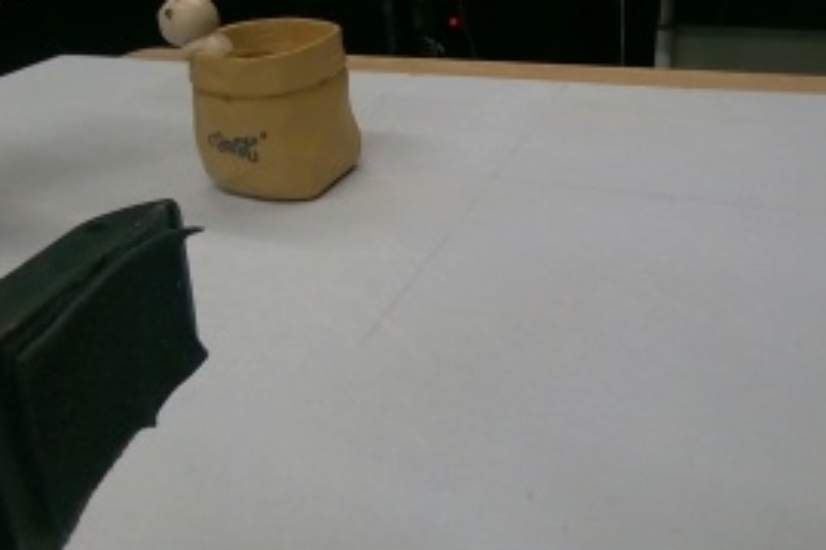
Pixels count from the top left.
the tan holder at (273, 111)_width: 7.6 cm
